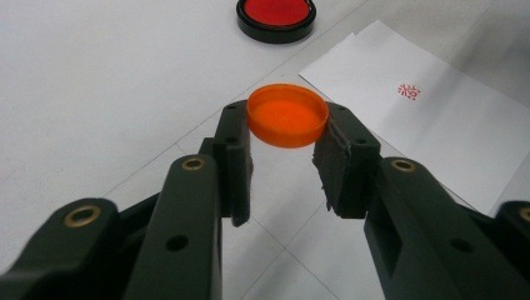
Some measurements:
Tell me the width of the shallow orange cap in the real world. Use inches. Roughly is fine. Write numbers in words. one inch
How far is the shallow orange cap at x=288, y=111 located from the paper sheet at x=451, y=123? Use inches. Roughly is fine. Write numbers in words. six inches
